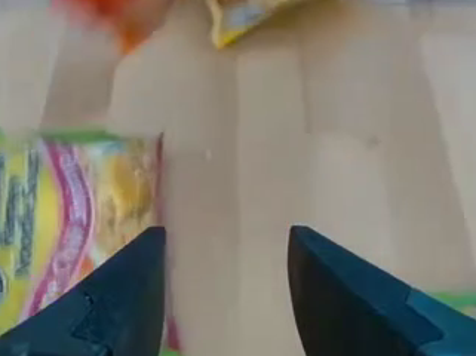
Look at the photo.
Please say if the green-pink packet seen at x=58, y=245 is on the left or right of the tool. left
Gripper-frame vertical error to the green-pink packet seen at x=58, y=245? down by 0.074 m
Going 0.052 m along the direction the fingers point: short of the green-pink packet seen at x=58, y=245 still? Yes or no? yes
